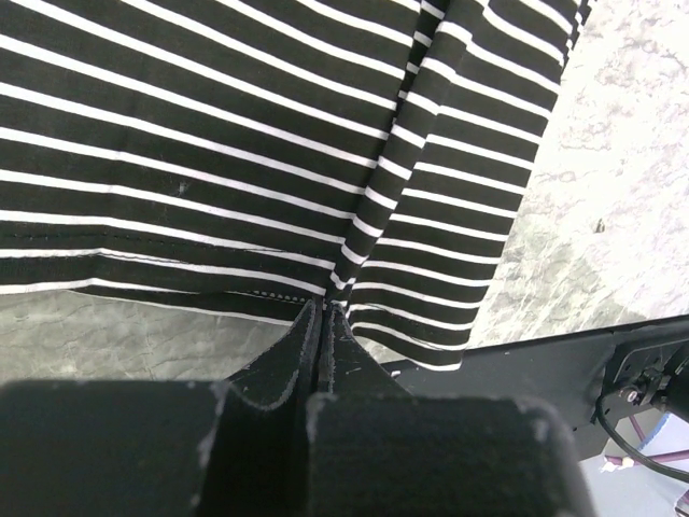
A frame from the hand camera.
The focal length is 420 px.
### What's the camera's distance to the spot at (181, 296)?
14.1 cm.

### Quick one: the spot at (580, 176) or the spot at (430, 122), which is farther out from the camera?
The spot at (580, 176).

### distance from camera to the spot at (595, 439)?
34.8 cm.

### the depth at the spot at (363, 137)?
14.1 cm.

